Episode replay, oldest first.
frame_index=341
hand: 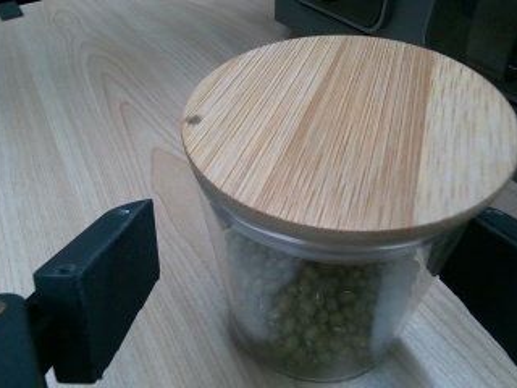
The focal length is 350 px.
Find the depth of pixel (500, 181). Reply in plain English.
Pixel (500, 181) has a depth from the camera of 77 millimeters.

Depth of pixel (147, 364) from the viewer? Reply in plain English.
Relative to the camera, pixel (147, 364) sits at a depth of 132 millimeters.

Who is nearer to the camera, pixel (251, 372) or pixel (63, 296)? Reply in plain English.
Between pixel (251, 372) and pixel (63, 296), the one that comes first in depth is pixel (63, 296).

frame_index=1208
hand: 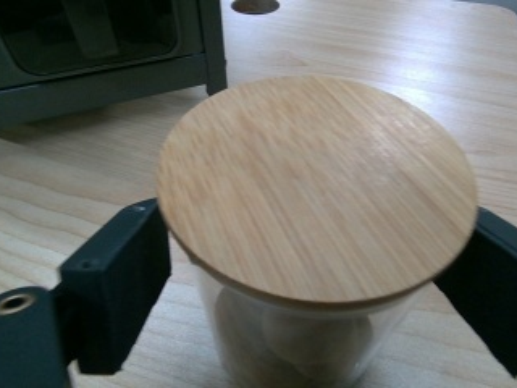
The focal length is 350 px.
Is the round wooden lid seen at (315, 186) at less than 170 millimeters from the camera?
Yes

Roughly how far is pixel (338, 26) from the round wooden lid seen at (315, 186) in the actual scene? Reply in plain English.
Going straight from pixel (338, 26) to the round wooden lid seen at (315, 186) covers 286 millimeters.

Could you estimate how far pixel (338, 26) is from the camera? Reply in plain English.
Relative to the camera, pixel (338, 26) sits at a depth of 309 millimeters.

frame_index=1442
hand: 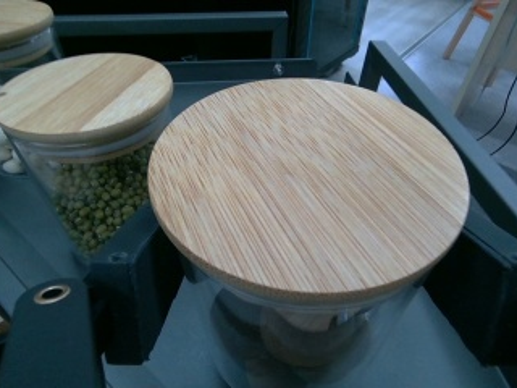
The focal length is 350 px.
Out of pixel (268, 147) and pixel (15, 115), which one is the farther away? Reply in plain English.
Seen from the camera, of pixel (268, 147) and pixel (15, 115) the further one is pixel (15, 115).

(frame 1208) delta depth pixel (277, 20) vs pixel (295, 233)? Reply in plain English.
Taking pixel (295, 233) as the reference, pixel (277, 20) is farther away by 251 millimeters.

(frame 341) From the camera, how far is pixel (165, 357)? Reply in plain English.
The depth of pixel (165, 357) is 133 millimeters.

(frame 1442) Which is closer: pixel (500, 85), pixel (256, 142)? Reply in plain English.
Of pixel (500, 85) and pixel (256, 142), the shallower in depth is pixel (256, 142).

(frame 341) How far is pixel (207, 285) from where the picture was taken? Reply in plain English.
In camera coordinates, pixel (207, 285) has a depth of 153 millimeters.

